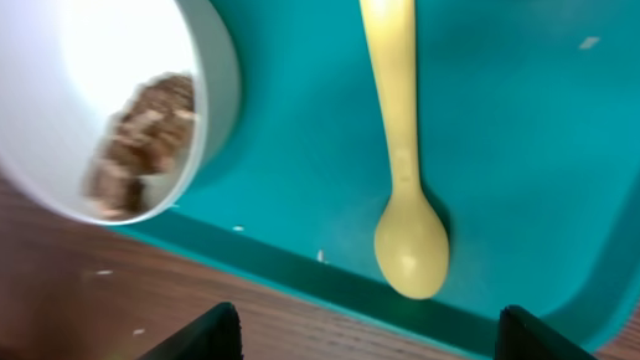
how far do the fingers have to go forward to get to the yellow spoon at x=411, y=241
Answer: 79 millimetres
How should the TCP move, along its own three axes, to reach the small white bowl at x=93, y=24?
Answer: Left by 126 millimetres, then up by 59 millimetres, then forward by 122 millimetres
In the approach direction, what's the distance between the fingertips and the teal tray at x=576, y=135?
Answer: 82 millimetres
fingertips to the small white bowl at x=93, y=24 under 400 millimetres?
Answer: Yes
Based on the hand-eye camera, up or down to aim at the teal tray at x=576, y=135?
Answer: Up
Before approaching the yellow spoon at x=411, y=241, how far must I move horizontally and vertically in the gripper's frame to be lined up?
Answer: Right by 19 millimetres, then down by 28 millimetres
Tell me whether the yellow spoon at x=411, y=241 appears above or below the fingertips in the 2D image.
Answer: Above
